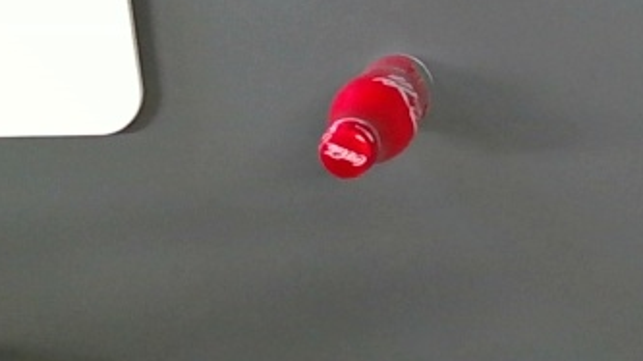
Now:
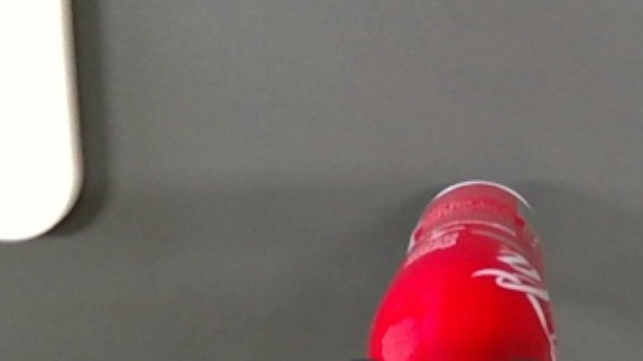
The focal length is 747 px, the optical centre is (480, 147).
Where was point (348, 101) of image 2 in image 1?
[308, 31]
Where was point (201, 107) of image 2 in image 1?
[216, 41]
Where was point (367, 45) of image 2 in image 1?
out of view
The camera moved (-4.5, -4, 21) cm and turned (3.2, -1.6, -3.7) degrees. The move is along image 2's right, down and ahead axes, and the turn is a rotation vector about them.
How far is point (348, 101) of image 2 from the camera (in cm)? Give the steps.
Same point in image 1: (308, 31)
Lens distortion: small
Without the rotation = (308, 31) rotated by (-3.2, 1.6, 3.7) degrees = (337, 64)
Disparity in y = 64 - 101 = -37 px
Pixels from centre = 64 - 147 = -83 px
Depth = (focal length · move down - pixels from centre · move ahead) / disparity = (747 · (-4) - (-83) · 21) / (-37) = (-2988 - (-1743)) / (-37) = -1245 / (-37) = 33.6 cm
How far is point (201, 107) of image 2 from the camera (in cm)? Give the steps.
Same point in image 1: (216, 41)
Lens distortion: small
Without the rotation = (216, 41) rotated by (-3.2, 1.6, 3.7) degrees = (247, 68)
Disparity in x = 247 - 201 = 46 px
Pixels from centre = 247 - 480 = -233 px
Depth = (focal length · move right - pixels from centre · move ahead) / disparity = (747 · (-4.5) - (-233) · 21) / 46 = (-3361.5 - (-4893)) / 46 = 1531.5 / 46 = 33.3 cm
